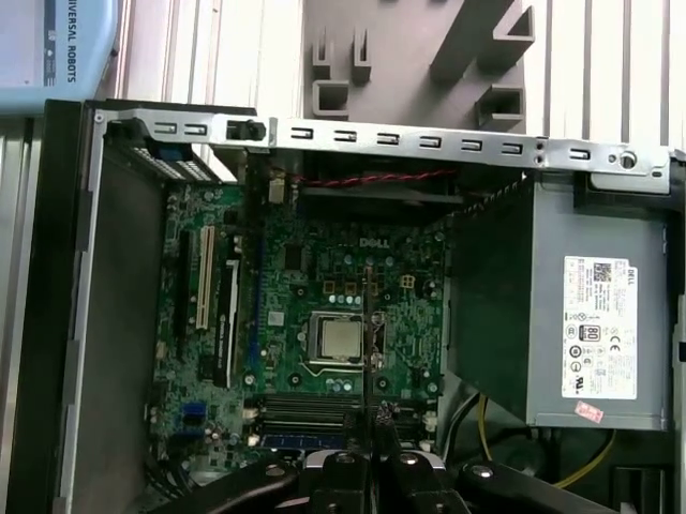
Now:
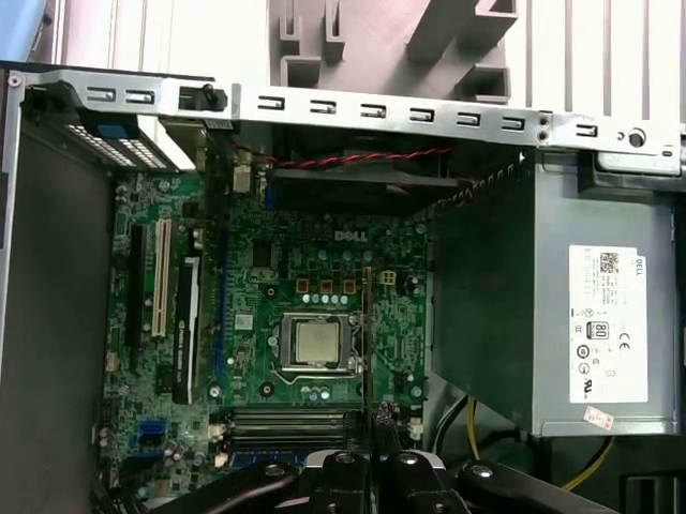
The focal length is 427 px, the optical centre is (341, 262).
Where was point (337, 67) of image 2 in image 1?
[364, 88]
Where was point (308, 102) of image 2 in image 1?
[332, 132]
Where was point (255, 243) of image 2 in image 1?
[287, 248]
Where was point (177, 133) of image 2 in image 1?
[222, 153]
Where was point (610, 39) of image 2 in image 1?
[629, 55]
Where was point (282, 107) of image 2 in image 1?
[311, 137]
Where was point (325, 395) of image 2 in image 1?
[347, 387]
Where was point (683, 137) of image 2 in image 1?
[672, 159]
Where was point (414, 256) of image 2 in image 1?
[432, 262]
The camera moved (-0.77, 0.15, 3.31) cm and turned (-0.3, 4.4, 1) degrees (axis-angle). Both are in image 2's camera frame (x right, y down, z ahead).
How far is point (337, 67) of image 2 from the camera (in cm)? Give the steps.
In image 1: (364, 88)
Lens distortion: small
With the camera's turn undone = (364, 88) rotated by (0.3, -4.4, -1) degrees = (328, 85)
Disparity in y = 85 - 67 = 18 px
Pixels from centre = 85 - 262 = -177 px
Depth = (focal length · move down - pixels from centre · move ahead) / disparity = (427 · 0.15 - (-177) · 3.31) / 18 = (64.05 - (-585.87)) / 18 = 649.92 / 18 = 36.1 cm
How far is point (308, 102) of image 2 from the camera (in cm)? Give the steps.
In image 1: (332, 132)
Lens distortion: small
With the camera's turn undone = (332, 132) rotated by (0.3, -4.4, -1) degrees = (297, 129)
Disparity in y = 129 - 102 = 27 px
Pixels from centre = 129 - 262 = -133 px
Depth = (focal length · move down - pixels from centre · move ahead) / disparity = (427 · 0.15 - (-133) · 3.31) / 27 = (64.05 - (-440.23)) / 27 = 504.28 / 27 = 18.7 cm
